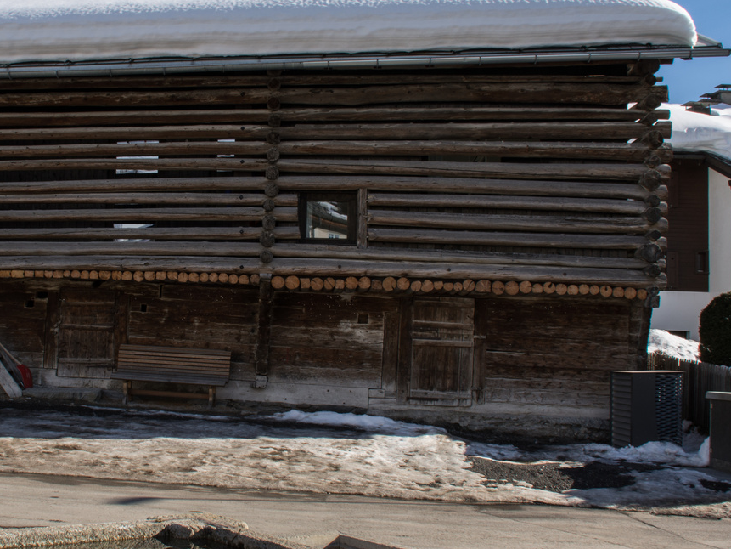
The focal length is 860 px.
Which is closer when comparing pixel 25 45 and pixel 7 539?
pixel 7 539

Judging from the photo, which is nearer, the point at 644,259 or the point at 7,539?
the point at 7,539

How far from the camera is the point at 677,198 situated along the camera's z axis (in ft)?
92.3

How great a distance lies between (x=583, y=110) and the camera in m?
12.9

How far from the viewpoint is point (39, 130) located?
12.7m

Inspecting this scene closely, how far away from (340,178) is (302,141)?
2.60 ft

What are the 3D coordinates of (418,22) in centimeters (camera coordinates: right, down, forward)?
(71, -351, 1215)

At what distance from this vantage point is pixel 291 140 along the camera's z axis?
1265 cm

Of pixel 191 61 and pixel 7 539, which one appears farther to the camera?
pixel 191 61

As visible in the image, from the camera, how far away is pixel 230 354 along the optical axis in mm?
12913

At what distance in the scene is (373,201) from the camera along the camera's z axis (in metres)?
12.6

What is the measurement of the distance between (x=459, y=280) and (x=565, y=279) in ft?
4.62

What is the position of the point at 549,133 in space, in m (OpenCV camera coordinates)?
(2.59, -2.01, 12.76)

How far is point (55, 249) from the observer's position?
1233cm

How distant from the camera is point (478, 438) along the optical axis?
12057 millimetres

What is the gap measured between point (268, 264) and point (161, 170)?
235cm

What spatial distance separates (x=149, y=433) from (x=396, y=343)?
411cm

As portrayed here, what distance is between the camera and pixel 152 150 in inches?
497

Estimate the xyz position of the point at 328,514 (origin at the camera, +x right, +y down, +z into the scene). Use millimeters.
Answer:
(-318, 2015, 7310)

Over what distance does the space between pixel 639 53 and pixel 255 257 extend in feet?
19.3

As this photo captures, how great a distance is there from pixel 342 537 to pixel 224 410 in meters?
7.07
